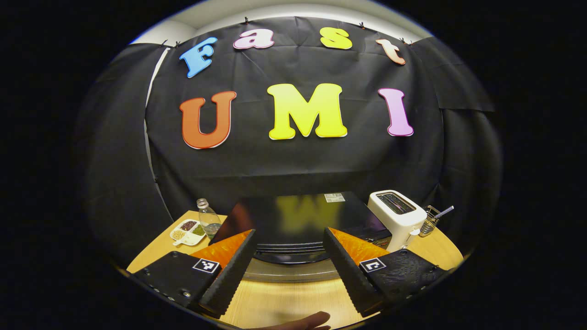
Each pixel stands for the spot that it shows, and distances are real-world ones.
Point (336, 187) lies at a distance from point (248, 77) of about 67 centimeters.
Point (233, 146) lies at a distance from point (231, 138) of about 4 centimeters.
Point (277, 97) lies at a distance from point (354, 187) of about 55 centimeters.
